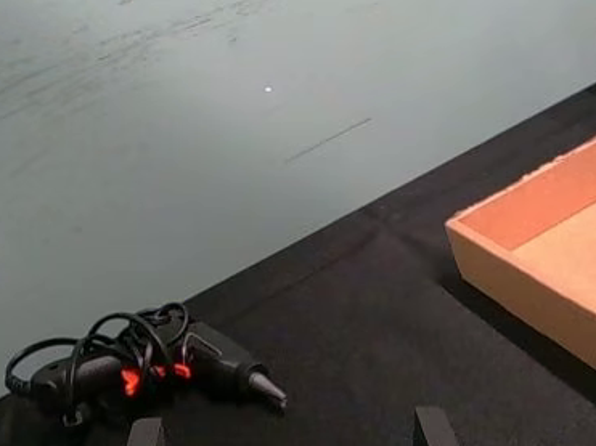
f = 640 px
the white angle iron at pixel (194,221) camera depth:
white angle iron not found
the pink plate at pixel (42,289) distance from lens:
not in this picture
the spot at pixel (442,174) distance from the spot at pixel (355,300):
5.8 inches
distance from camera to the box wall at pixel (577,312):
11.1 inches
straight-line distance the spot at pixel (37,389) to the spot at pixel (270,356):
5.2 inches
